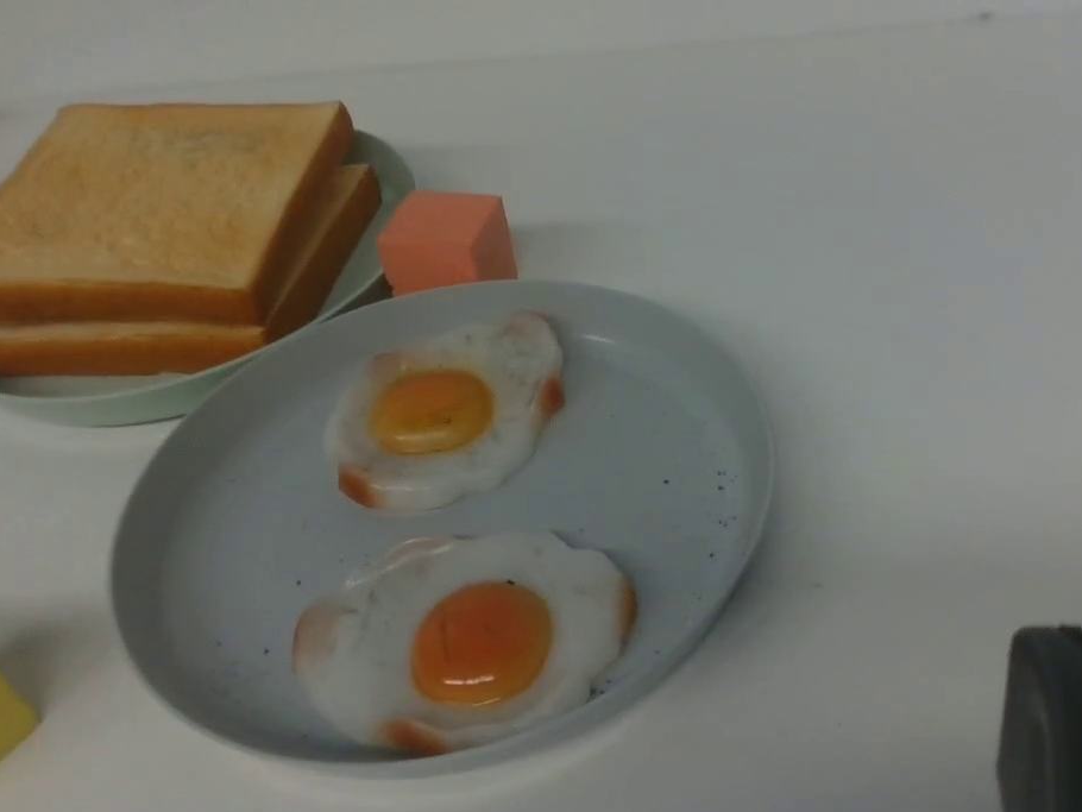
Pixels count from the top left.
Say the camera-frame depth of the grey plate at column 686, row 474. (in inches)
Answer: I'd say 12.9 in.
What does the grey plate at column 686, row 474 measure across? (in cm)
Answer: I'd estimate 18.4 cm.
